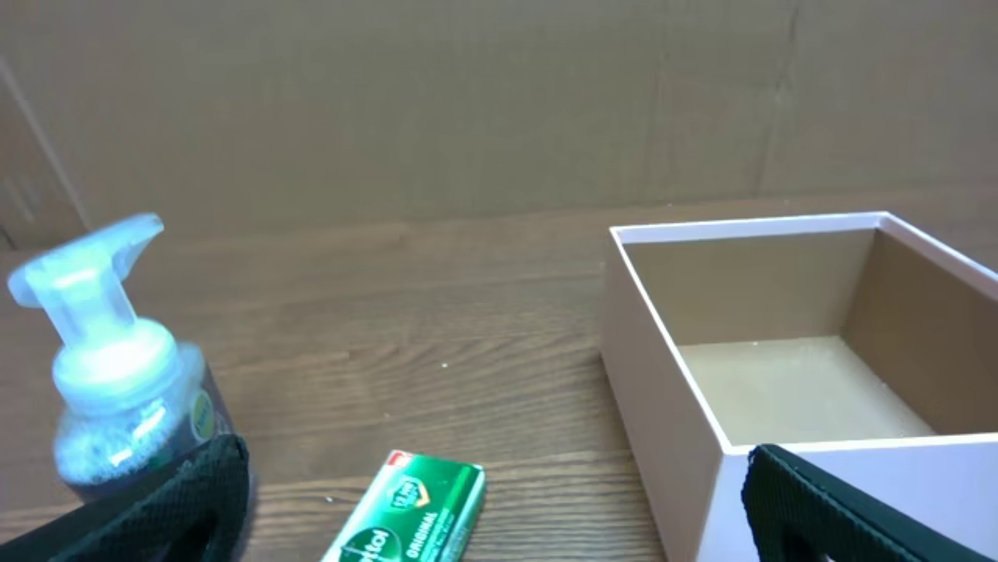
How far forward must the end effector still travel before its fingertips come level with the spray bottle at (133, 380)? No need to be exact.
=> About 9 centimeters, forward only.
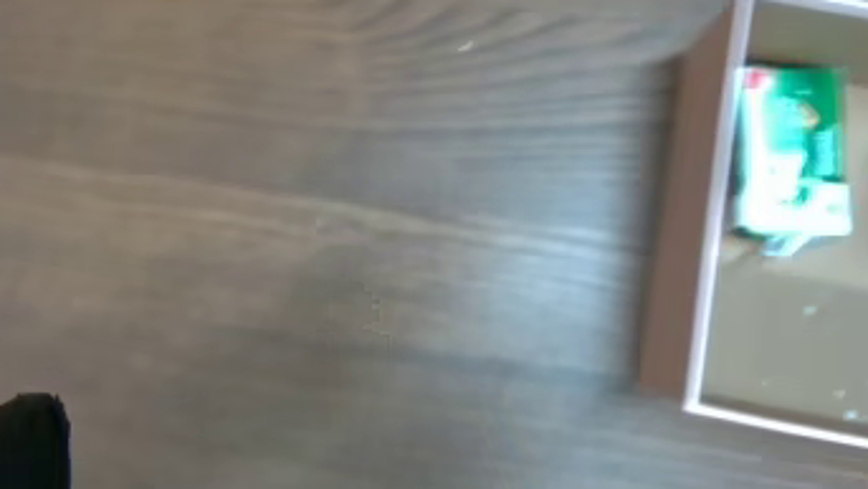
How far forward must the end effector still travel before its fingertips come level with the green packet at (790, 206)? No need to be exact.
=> About 29 centimeters, forward only.
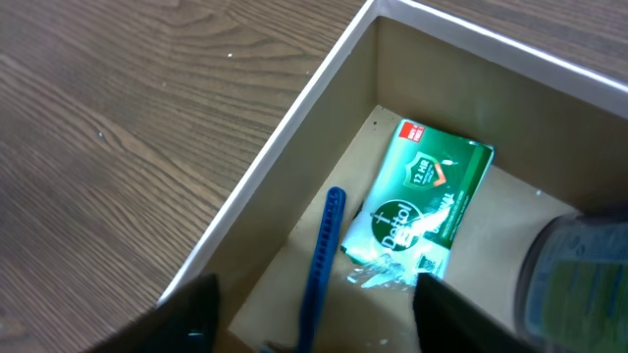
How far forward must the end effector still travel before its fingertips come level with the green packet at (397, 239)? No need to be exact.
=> About 7 centimeters, forward only.
